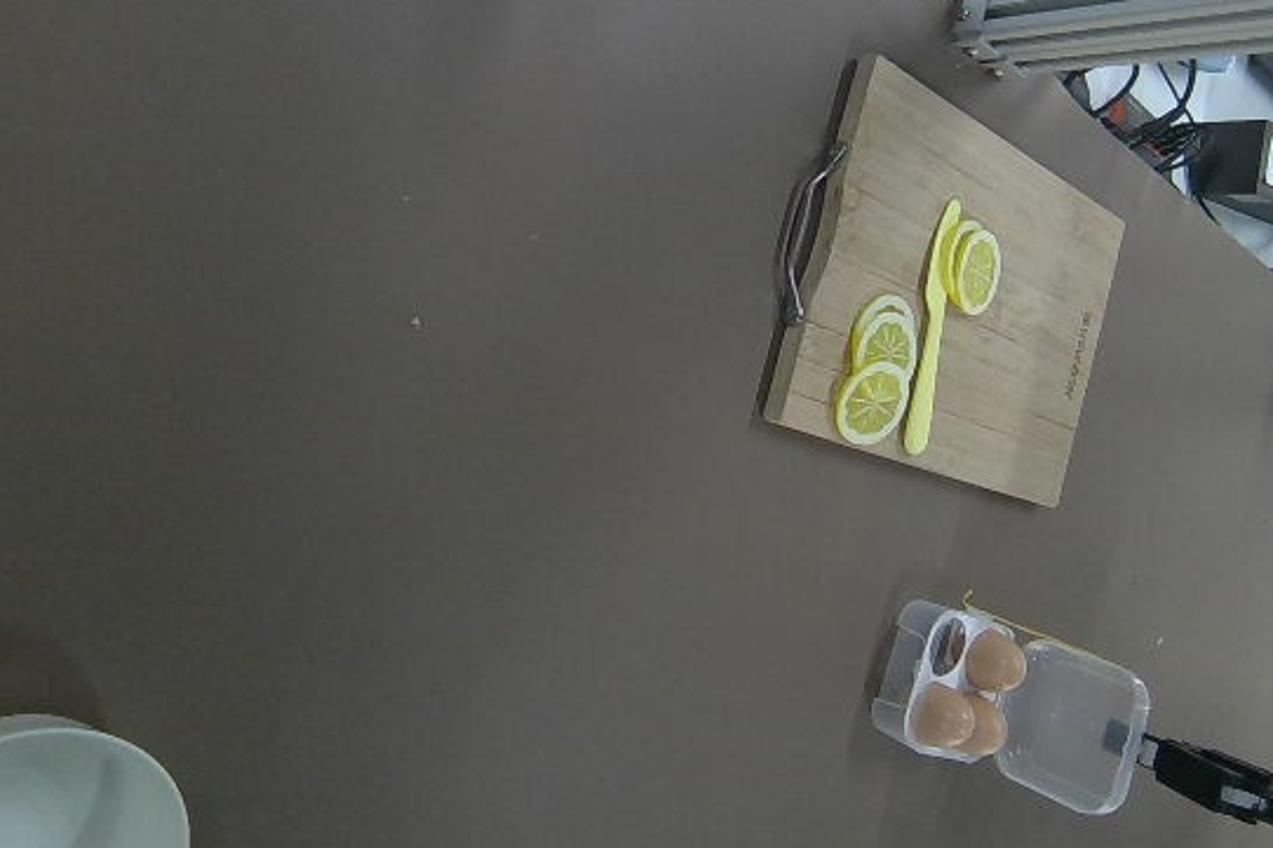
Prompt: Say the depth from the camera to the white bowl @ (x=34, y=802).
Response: The distance from the camera to the white bowl @ (x=34, y=802) is 42.9cm.

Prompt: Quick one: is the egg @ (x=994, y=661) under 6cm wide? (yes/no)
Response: yes

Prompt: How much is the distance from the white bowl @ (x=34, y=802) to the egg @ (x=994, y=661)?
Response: The white bowl @ (x=34, y=802) and the egg @ (x=994, y=661) are 59.2cm apart.

